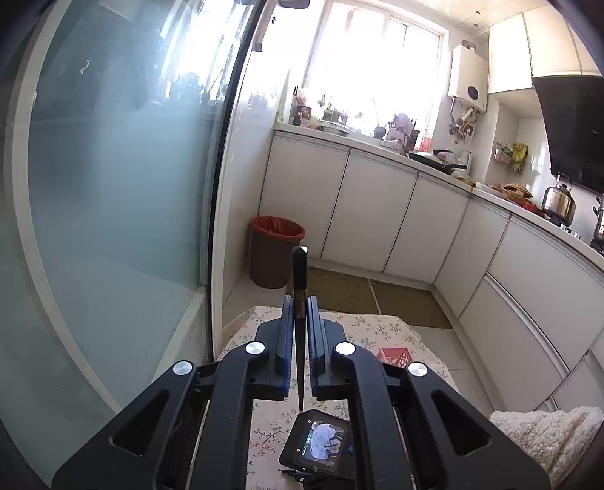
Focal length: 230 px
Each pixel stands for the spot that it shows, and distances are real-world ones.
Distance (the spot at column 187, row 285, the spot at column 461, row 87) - 2.065 m
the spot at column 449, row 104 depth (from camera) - 1.339 m
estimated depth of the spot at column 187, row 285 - 0.311 m
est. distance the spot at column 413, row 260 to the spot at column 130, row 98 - 1.499 m
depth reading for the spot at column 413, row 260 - 1.343 m
